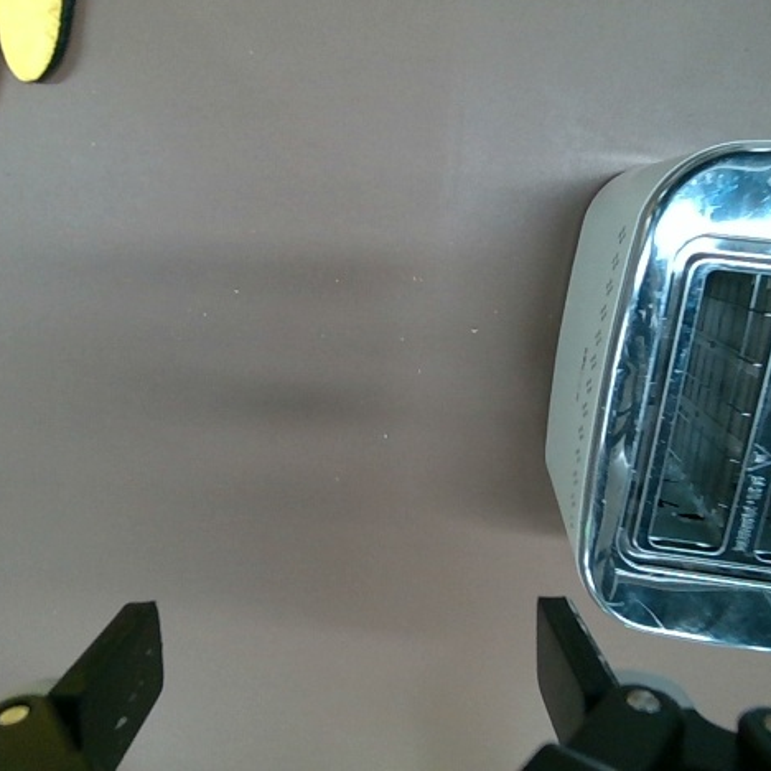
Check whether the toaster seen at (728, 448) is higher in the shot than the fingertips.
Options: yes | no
yes
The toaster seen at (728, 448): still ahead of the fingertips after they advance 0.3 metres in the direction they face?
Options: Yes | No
No
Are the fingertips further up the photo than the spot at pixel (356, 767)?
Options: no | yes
yes
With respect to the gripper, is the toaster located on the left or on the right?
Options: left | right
right
